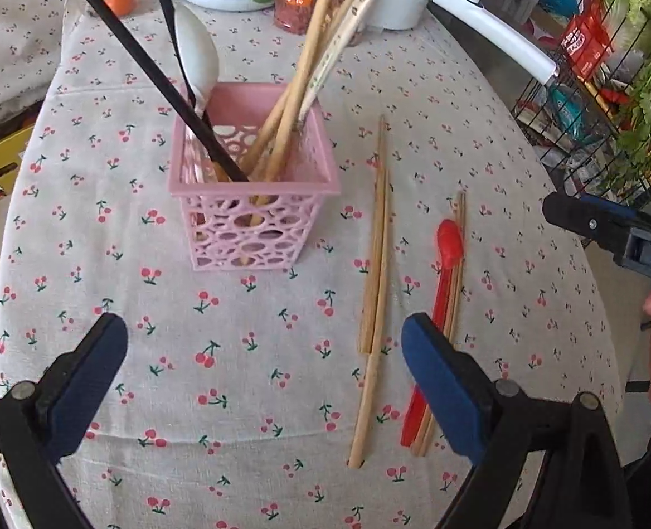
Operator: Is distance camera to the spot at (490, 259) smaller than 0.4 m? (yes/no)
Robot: yes
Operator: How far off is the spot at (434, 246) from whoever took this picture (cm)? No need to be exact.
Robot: 28
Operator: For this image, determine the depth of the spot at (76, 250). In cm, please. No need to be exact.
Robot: 19
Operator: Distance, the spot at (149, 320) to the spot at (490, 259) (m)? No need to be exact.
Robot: 0.28
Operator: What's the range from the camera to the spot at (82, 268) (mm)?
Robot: 191
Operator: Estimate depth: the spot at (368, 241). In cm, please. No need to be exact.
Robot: 26
